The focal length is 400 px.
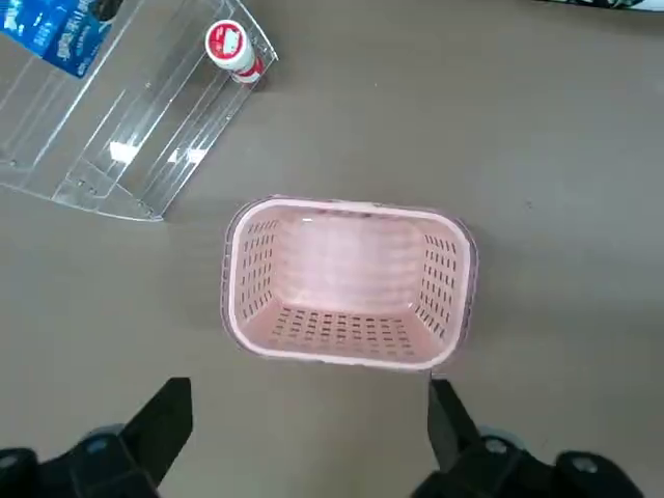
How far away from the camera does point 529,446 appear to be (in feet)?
2.25

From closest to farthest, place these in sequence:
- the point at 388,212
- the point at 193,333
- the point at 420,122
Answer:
the point at 388,212 < the point at 420,122 < the point at 193,333

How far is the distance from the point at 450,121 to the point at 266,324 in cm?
41.3

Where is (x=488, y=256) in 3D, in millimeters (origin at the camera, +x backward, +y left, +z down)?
(-646, -248, 3)

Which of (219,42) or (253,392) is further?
(253,392)

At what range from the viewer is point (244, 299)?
52.1cm

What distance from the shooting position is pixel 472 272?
0.47 m

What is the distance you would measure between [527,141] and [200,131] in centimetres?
51.0

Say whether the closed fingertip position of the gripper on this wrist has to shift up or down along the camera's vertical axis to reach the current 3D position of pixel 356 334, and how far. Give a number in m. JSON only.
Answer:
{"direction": "down", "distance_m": 0.064}

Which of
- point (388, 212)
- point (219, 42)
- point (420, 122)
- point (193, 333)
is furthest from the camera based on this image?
point (193, 333)

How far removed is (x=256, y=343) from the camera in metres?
0.49

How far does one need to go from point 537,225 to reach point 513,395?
28.8 cm

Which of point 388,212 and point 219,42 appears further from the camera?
point 219,42

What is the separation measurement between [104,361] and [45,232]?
236 mm

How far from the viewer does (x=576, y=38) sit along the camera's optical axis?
1.969ft

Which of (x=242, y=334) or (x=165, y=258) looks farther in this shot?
(x=165, y=258)

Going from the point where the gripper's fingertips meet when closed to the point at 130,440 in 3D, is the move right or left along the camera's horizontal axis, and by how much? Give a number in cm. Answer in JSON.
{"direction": "left", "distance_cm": 4.6}

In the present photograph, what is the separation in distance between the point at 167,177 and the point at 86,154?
133mm

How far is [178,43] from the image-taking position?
608 millimetres

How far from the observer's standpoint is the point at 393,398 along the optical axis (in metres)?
0.68

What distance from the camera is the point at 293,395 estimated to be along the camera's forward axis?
26.92 inches

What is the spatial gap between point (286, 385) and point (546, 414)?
0.44 m

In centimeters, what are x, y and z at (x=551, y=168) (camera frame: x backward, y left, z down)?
(-62.6, -34.1, -13.5)

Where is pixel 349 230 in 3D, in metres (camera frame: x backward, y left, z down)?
(-0.640, -0.024, -0.038)

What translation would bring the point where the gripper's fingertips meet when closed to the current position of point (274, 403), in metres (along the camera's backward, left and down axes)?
(-0.530, 0.093, 0.203)

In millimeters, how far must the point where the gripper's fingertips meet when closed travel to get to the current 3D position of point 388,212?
335

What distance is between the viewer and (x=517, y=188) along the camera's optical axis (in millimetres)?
631
